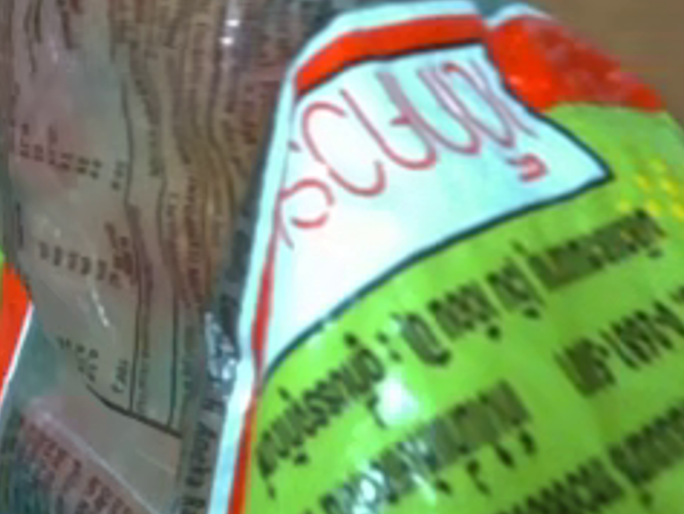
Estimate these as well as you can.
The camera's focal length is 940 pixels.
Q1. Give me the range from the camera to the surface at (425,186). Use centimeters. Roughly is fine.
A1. About 7 cm

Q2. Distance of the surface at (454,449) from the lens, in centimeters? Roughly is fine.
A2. About 6 cm

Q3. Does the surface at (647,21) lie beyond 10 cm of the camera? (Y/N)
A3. Y

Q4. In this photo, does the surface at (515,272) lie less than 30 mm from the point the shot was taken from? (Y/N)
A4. N

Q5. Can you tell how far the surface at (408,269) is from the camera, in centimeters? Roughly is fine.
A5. About 6 cm

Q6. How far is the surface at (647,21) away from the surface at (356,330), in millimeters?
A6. About 223 mm

